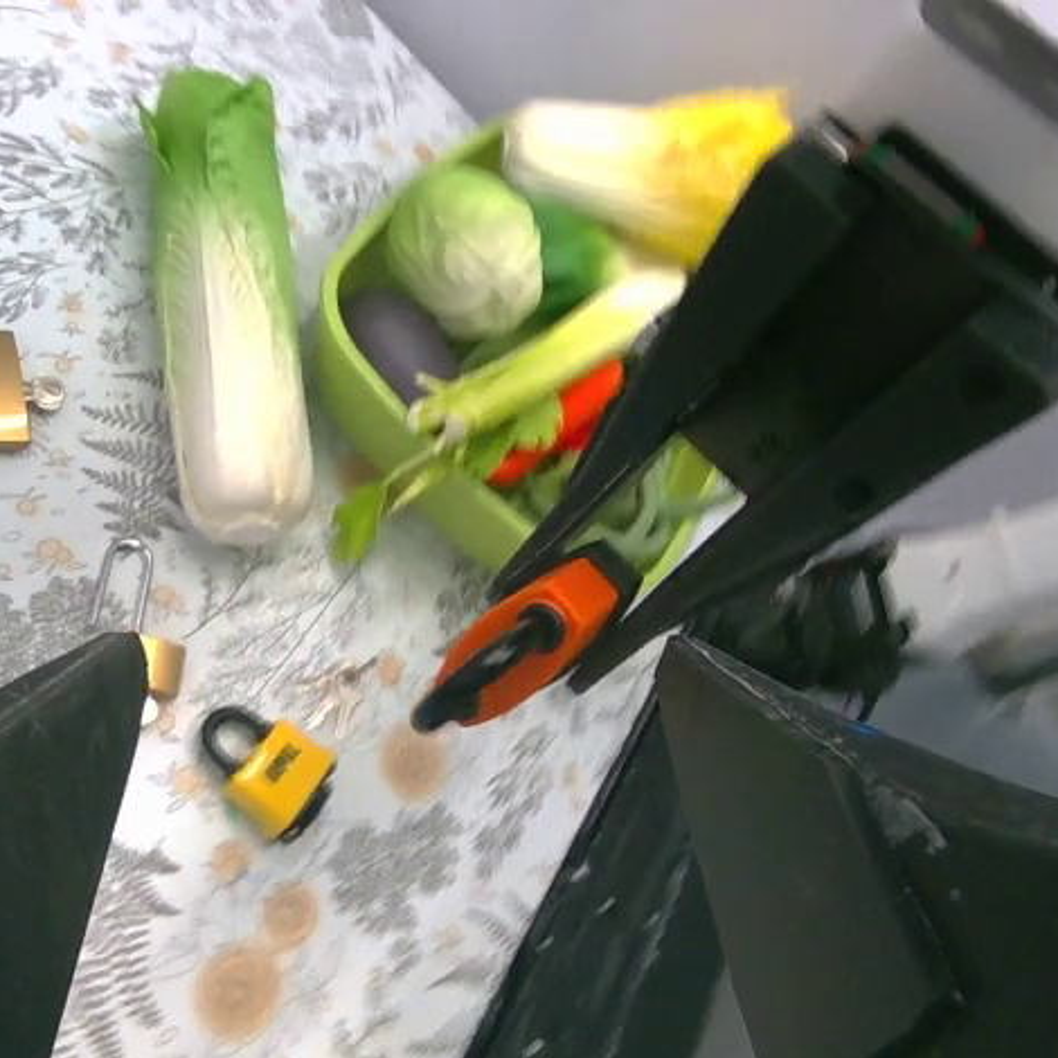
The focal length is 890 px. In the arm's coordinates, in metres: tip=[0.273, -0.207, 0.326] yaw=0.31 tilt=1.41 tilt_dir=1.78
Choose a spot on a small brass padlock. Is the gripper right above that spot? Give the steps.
Small brass padlock: at (280, 786)
Going straight down, the gripper lands at: (49, 884)
Gap right in the image ~ 0.090 m
Gap up in the image ~ 0.048 m
Image right, in the arm's axes = (cos(yaw), sin(yaw)) = (cos(0.31), sin(0.31)) = (0.952, 0.305)
Image up, in the arm's axes = (-sin(yaw), cos(yaw)) = (-0.305, 0.952)
Move = gap right * image right + gap up * image up = 0.090 * (0.952, 0.305) + 0.048 * (-0.305, 0.952) = (0.071, 0.073) m
Target = tip + move = (0.273, -0.207) + (0.071, 0.073) = (0.344, -0.134) m
Length of the move = sqrt(0.071**2 + 0.073**2) = 0.102 m
Lined up (within 0.02 m)? 0.102 >= 0.02, so no
